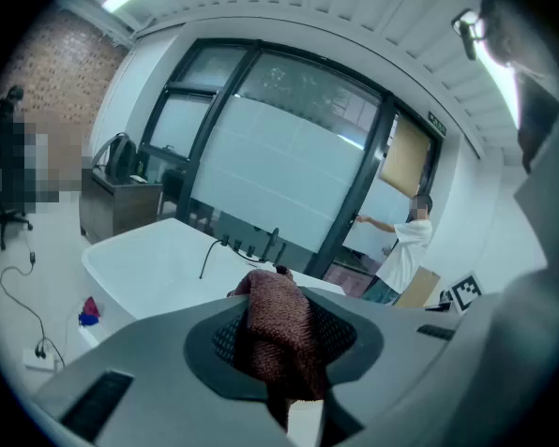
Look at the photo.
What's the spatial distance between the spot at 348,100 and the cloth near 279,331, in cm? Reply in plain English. A straight line from the spot at 348,100 to the cloth near 279,331 would be 184.2 cm long.
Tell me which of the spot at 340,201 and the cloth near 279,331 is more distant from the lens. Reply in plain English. Between the spot at 340,201 and the cloth near 279,331, the more distant from the lens is the spot at 340,201.
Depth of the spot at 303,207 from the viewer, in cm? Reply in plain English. The spot at 303,207 has a depth from the camera of 139.5 cm.
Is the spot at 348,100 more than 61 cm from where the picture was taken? Yes.
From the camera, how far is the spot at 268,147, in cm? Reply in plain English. The range from the camera to the spot at 268,147 is 126.2 cm.
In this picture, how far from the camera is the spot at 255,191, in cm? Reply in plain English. The spot at 255,191 appears at a camera distance of 136.9 cm.
